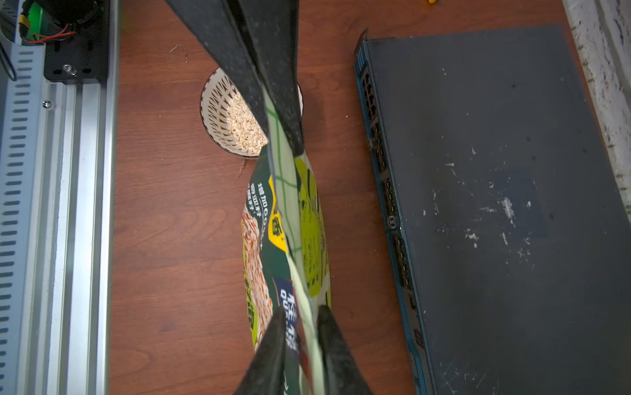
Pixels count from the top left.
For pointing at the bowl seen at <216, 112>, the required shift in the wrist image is up.
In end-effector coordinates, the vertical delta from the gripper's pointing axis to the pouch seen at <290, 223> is four centimetres up.
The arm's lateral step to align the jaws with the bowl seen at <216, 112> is eleven centimetres left.
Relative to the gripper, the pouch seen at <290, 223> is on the left.
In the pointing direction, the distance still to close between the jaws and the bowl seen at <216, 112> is twenty-one centimetres.
